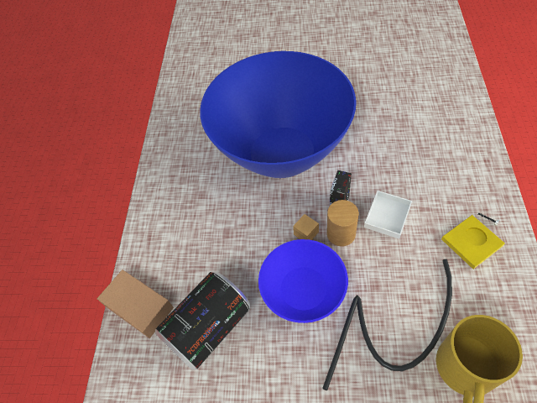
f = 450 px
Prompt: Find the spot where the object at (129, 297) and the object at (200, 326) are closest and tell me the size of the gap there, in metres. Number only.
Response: 0.02

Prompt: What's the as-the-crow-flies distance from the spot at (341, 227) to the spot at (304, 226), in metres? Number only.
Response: 0.06

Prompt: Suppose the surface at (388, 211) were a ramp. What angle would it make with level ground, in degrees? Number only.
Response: 0

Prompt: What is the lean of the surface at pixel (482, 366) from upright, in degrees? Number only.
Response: 90

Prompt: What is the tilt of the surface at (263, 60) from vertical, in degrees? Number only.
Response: 15

